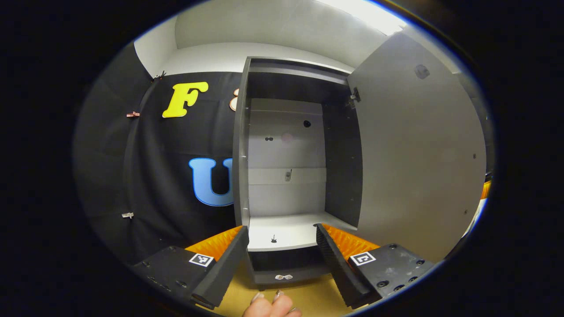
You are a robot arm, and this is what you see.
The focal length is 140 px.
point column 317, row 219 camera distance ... 52.6cm
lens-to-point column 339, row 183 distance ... 52.2cm
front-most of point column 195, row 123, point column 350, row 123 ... point column 350, row 123
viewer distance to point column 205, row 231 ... 66.3cm
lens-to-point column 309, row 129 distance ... 64.8cm
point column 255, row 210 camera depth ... 58.9cm
